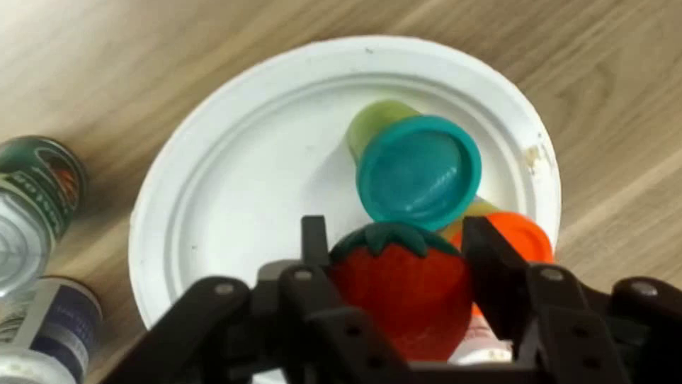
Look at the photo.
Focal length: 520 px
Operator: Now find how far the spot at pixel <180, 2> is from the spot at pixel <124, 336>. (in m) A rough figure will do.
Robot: My estimate is 0.17 meters.
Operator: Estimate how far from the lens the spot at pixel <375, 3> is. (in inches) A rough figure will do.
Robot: Roughly 9 inches from the viewpoint.
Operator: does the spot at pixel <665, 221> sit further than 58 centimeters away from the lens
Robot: No
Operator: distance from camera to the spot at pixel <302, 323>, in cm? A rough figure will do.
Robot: Estimated at 11 centimeters.
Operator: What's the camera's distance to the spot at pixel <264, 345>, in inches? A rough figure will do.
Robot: The camera is 5 inches from the spot at pixel <264, 345>.
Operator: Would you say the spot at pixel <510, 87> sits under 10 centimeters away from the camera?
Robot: No
